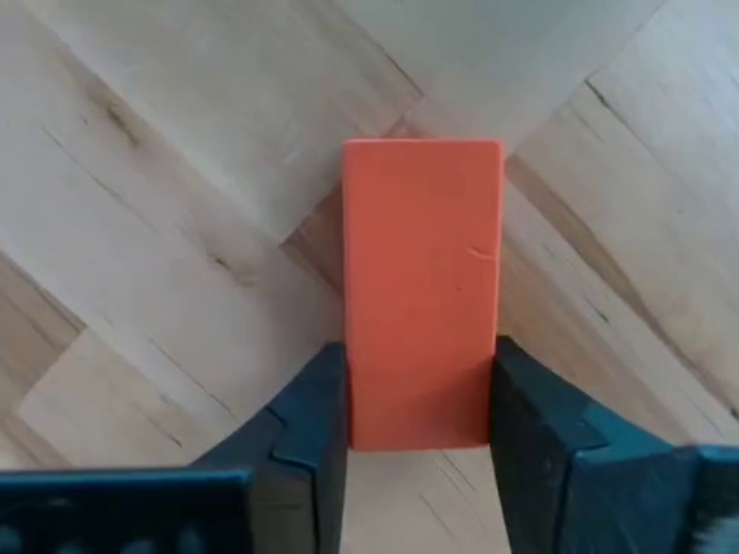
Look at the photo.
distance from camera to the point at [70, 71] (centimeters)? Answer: Approx. 9.5 cm.
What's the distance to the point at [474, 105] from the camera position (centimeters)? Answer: Approx. 9.5 cm.
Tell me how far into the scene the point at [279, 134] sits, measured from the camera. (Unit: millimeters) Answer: Approx. 97 mm.
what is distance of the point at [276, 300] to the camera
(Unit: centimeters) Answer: Approx. 10.4 cm.
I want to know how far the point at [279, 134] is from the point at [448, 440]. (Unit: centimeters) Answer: Approx. 6.7 cm.
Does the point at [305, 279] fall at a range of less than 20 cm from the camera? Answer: Yes.
